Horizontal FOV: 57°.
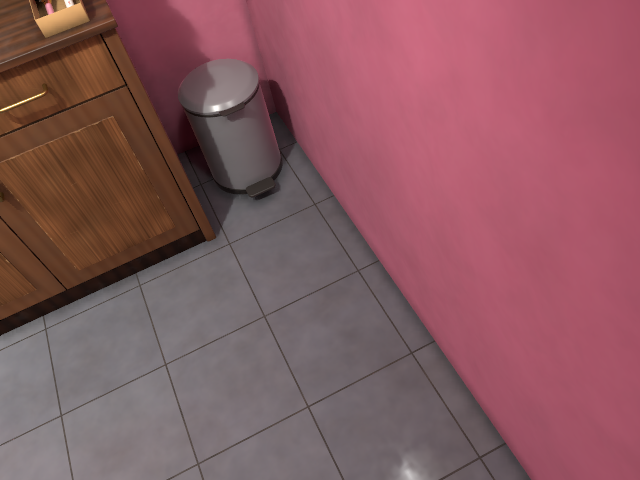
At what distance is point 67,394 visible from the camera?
63.27 inches

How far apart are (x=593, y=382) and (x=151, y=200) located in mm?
1227

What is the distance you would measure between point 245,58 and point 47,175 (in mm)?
819

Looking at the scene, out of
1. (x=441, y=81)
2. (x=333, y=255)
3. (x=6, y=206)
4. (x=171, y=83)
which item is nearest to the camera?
(x=441, y=81)

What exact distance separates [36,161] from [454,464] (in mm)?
1217

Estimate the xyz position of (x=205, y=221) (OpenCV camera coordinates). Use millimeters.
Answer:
(-350, -57, 1793)

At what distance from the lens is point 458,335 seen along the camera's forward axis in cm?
132.4

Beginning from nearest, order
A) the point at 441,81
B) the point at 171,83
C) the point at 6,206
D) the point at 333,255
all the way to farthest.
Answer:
1. the point at 441,81
2. the point at 6,206
3. the point at 333,255
4. the point at 171,83

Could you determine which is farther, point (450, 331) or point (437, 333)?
point (437, 333)

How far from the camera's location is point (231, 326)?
1.66 meters

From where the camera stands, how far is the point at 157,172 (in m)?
1.59

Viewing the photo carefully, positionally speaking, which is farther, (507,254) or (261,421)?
(261,421)

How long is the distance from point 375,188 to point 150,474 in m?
0.89

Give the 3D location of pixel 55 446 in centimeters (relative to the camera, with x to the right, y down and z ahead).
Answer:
(-68.5, 53.5, 151.9)

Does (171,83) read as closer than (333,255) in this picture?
No

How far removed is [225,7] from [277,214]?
66.6 cm

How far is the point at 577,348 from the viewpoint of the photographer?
832mm

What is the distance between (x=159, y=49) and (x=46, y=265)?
29.22 inches

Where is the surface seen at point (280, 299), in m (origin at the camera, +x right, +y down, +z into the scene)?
(-0.114, 0.171, 1.686)

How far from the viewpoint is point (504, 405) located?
4.071 feet

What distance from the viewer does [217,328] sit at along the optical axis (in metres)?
1.66

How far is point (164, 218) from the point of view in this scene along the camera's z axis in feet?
5.63

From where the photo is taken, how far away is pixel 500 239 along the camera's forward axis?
0.91 m
